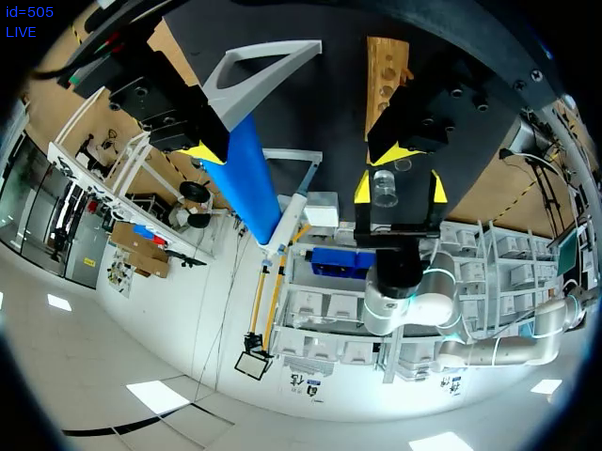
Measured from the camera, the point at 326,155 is 0.5 metres away.
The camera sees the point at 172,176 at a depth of 2.0 metres.
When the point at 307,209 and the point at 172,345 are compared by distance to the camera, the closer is the point at 307,209.
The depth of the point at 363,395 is 1.7 metres.
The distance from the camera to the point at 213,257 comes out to 2.4 metres.
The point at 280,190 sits 0.7 metres from the camera.
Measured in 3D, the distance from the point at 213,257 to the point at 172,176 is 1.2 metres.
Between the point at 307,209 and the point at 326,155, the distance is 0.2 metres.
